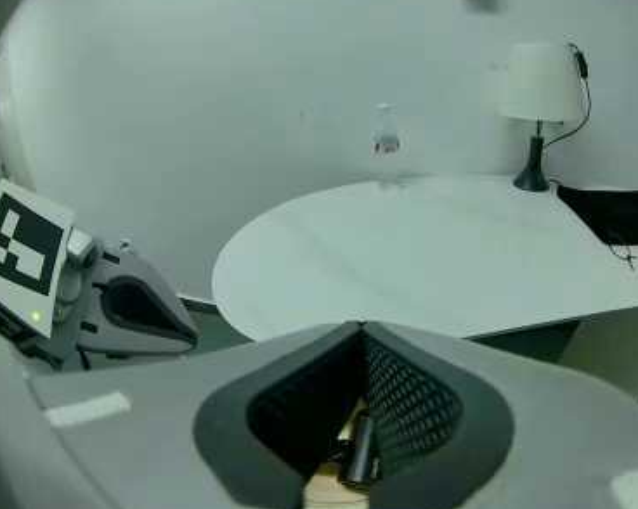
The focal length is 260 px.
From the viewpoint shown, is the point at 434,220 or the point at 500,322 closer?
the point at 500,322

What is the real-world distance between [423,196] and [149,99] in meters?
1.070

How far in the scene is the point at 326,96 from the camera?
665 millimetres

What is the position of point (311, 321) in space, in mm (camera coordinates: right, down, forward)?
(-11, 89, 359)

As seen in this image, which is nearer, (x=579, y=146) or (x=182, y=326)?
(x=182, y=326)

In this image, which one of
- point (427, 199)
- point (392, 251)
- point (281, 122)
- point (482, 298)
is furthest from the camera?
point (281, 122)

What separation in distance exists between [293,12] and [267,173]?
0.515 m

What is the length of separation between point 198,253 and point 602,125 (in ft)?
5.331

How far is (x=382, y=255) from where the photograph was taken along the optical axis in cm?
44.8

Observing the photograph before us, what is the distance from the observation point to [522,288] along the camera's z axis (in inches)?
12.11

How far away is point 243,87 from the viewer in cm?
72.2

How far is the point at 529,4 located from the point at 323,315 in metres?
0.876

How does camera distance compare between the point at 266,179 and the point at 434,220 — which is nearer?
the point at 434,220

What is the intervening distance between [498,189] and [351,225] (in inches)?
15.81

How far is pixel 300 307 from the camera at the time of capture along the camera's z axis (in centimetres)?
38.5

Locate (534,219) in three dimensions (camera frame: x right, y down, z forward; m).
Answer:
(0.438, -0.055, 0.424)

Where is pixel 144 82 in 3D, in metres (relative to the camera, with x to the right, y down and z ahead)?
(-0.714, -0.622, 0.816)

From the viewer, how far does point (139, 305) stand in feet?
0.748

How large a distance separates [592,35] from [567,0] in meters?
0.121

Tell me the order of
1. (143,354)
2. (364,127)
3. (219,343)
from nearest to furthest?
(143,354) → (364,127) → (219,343)

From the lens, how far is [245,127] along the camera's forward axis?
79.8cm

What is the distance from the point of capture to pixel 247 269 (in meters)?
0.489

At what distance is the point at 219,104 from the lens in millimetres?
780
